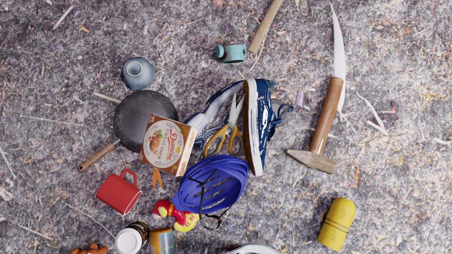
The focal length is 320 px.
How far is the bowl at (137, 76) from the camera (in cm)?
100.8
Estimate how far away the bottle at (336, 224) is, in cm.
96.4
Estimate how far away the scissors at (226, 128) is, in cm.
93.9
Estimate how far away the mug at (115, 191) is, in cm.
95.4
